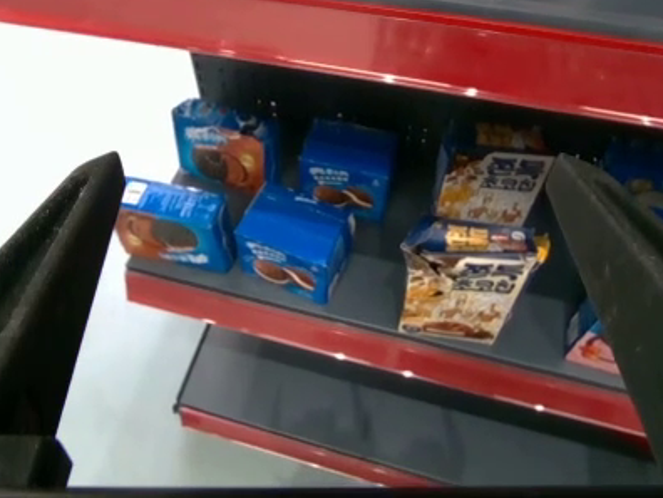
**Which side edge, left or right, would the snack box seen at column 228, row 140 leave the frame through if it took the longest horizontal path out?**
Right.

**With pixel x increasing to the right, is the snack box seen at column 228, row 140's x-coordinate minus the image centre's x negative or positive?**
Negative.

